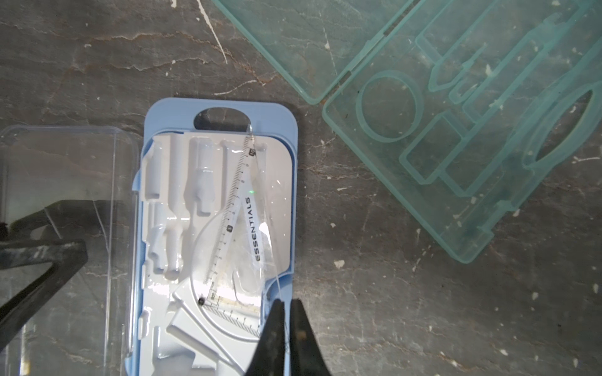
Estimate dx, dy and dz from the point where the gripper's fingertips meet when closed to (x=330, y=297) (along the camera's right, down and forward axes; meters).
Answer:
(0.030, 0.025, 0.062)

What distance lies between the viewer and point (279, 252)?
0.138 m

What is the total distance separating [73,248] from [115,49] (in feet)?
0.427

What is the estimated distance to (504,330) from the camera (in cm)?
16.3

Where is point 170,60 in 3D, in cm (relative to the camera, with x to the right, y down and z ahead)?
(-8.7, -8.7, 15.3)

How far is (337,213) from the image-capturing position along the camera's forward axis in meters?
0.158

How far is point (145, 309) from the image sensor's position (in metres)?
0.140

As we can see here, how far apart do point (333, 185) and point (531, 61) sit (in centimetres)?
17.8

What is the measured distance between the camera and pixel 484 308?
0.162 metres

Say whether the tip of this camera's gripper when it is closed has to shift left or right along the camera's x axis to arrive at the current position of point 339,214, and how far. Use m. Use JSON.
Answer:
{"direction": "right", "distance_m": 0.036}

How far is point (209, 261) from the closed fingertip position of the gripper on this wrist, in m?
0.067

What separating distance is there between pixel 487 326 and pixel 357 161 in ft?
0.512

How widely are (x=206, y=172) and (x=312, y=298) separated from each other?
113mm

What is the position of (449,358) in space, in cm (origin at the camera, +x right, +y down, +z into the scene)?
(12.3, 12.2, 16.1)

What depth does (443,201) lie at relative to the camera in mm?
160

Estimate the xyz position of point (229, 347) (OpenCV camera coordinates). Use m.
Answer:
(-0.040, 0.099, 0.141)

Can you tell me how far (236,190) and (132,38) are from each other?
0.430 ft

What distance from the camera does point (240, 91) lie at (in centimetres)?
15.5

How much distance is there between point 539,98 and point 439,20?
9.6 centimetres

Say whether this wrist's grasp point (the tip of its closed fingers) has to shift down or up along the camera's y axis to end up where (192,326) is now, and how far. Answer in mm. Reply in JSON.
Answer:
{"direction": "down", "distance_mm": 34}

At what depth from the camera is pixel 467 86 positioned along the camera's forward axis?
161 millimetres

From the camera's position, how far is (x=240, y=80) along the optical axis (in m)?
0.155
